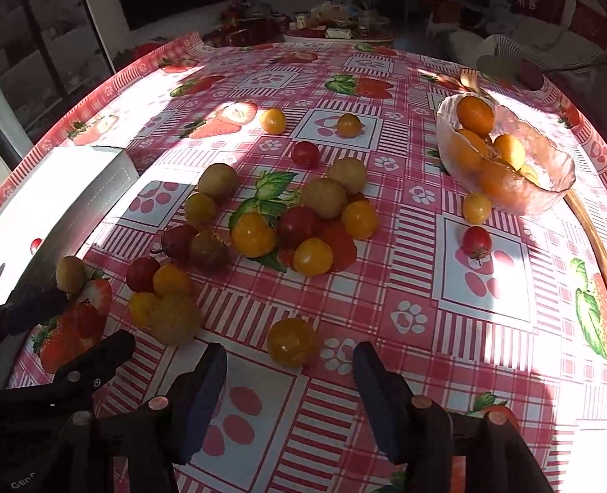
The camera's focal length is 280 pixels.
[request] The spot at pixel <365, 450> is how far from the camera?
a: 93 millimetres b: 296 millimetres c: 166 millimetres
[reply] a
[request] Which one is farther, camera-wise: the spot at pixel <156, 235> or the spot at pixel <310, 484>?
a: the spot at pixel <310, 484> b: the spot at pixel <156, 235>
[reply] b
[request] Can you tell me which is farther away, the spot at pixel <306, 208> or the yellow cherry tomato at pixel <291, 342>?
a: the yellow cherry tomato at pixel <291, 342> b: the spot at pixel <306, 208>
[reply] b
